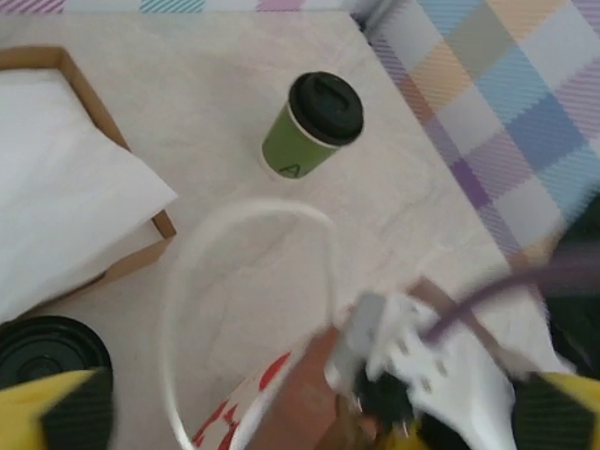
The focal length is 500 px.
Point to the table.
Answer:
(208,95)

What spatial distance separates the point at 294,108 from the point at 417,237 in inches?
10.47

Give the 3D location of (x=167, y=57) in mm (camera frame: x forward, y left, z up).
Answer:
(584, 156, 198)

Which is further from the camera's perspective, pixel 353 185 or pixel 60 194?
pixel 353 185

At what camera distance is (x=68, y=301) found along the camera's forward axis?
41.4cm

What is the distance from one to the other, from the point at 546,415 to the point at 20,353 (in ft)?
1.226

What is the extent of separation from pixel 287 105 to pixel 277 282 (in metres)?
0.182

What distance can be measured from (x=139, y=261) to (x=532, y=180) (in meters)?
0.595

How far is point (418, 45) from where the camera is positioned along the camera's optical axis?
830 mm

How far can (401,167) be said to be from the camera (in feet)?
2.327

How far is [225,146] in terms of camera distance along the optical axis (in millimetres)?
570

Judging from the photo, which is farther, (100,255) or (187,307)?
(187,307)

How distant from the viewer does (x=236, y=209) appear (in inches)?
21.18

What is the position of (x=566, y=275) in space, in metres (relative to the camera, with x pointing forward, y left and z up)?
(0.123, -0.067, -0.013)

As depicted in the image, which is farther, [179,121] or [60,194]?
[179,121]

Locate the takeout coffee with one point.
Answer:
(314, 127)

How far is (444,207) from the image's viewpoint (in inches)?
28.30

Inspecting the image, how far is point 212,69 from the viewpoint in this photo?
611 millimetres

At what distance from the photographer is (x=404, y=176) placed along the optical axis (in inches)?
27.70
